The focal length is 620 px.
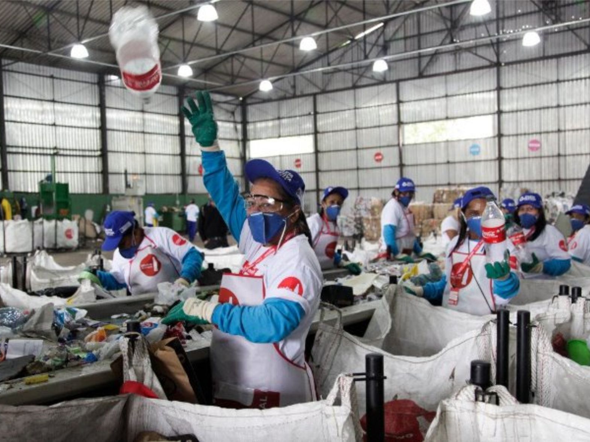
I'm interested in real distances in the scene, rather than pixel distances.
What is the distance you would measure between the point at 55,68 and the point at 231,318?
19831 mm

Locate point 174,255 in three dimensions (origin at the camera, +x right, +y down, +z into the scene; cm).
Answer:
(-93, 27, 480)

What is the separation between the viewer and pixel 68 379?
2294 mm

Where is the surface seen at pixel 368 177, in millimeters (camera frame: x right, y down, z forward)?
(2748, -1622, 23224)

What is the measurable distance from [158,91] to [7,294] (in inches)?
726

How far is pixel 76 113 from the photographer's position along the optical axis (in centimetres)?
2041

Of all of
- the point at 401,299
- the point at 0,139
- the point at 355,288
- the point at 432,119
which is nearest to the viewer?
the point at 401,299

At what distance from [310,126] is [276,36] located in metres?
4.39

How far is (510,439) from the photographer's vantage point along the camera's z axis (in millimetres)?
1671

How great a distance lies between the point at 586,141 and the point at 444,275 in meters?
16.6

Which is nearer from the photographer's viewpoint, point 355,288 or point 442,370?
point 442,370

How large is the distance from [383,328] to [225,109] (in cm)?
2289

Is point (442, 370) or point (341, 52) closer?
point (442, 370)

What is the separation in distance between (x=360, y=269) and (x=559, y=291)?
9.34 ft

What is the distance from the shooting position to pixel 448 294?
4.00 m

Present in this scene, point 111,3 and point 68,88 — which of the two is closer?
point 111,3

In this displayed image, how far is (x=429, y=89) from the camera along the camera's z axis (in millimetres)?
21633

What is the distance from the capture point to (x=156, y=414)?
1977mm

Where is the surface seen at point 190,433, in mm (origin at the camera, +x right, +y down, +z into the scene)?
(-323, 658, 1918)

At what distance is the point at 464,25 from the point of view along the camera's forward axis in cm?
2038

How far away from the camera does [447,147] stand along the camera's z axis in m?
21.5

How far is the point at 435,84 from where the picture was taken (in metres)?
21.5

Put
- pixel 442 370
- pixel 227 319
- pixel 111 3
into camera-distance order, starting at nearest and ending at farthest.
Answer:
pixel 227 319
pixel 442 370
pixel 111 3
